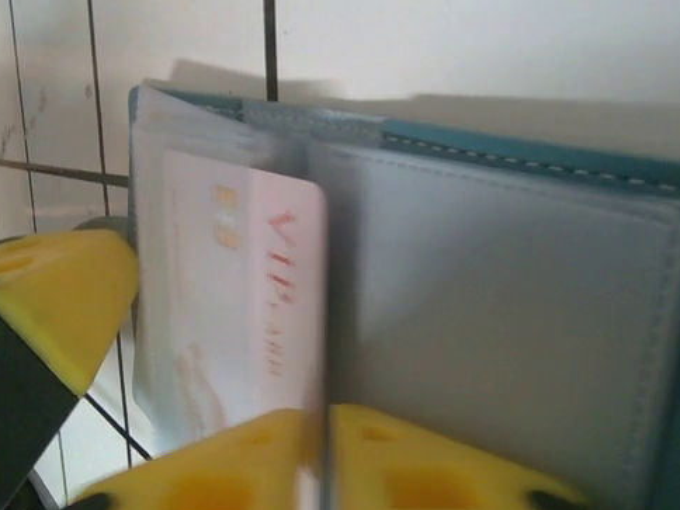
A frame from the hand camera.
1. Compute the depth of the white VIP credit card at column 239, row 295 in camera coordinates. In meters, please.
0.103 m
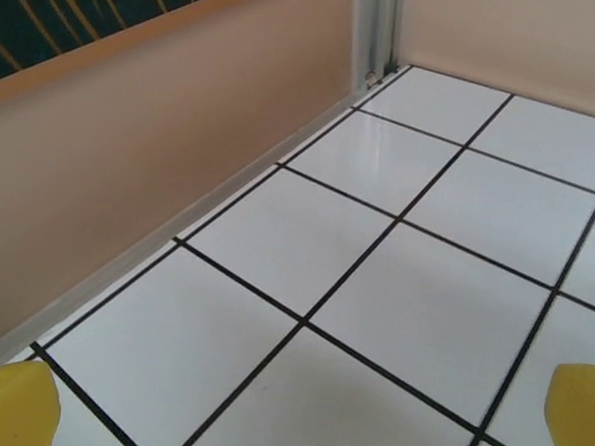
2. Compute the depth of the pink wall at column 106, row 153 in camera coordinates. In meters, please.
0.317 m
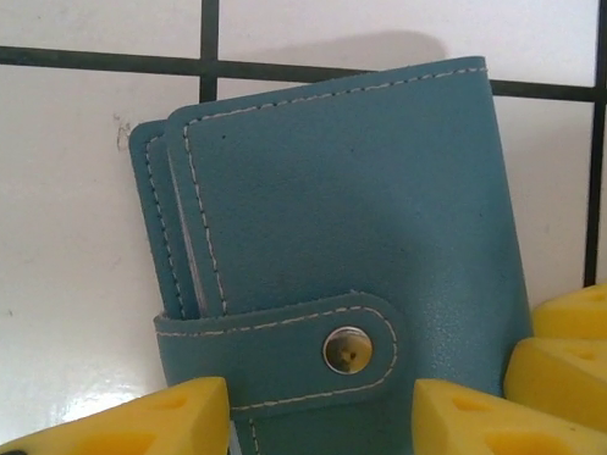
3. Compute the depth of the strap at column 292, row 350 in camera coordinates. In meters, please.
0.095 m
